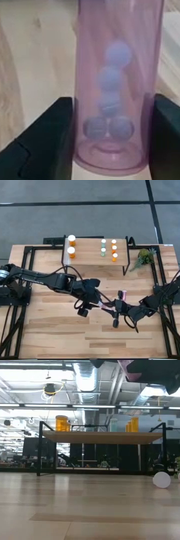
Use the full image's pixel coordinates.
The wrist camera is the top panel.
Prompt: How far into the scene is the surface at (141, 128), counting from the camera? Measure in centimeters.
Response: 9.8 centimeters.

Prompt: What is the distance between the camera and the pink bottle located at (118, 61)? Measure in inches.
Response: 3.5 inches.

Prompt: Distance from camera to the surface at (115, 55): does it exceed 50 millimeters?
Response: Yes.

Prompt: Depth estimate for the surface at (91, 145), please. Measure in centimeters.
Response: 9.8 centimeters.

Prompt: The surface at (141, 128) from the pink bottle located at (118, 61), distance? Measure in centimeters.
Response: 2.0 centimeters.

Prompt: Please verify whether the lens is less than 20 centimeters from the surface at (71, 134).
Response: Yes.

